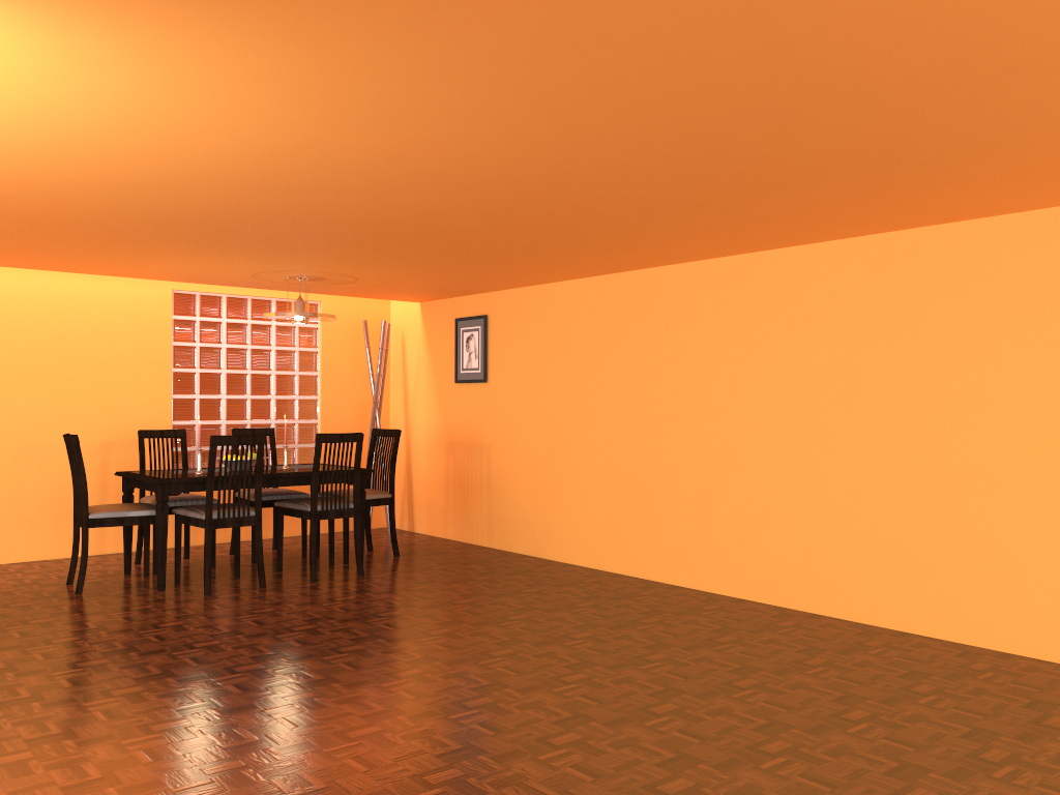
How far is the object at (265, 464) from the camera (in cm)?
527.3
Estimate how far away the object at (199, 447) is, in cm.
504.4
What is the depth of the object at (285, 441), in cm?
545.5
